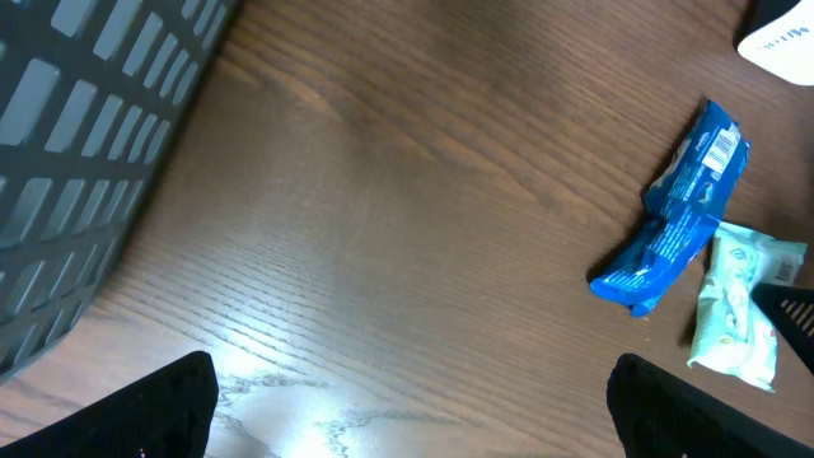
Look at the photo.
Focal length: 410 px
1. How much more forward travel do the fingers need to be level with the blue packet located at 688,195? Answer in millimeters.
209 millimeters.
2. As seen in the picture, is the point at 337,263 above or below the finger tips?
Above.
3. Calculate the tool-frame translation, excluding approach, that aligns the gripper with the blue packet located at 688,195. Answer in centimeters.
Right by 20.4 centimeters; down by 3.7 centimeters.
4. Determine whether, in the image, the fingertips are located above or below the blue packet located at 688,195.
Below.
